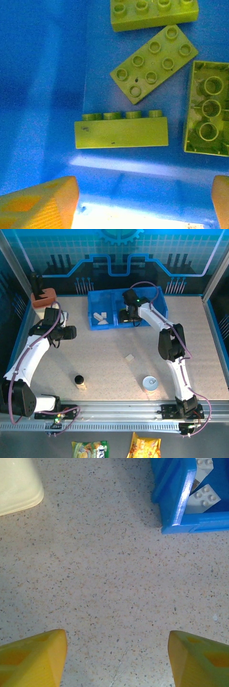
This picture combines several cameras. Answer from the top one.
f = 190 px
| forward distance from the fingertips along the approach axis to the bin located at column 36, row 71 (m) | 0.038 |
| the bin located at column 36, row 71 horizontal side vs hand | left |
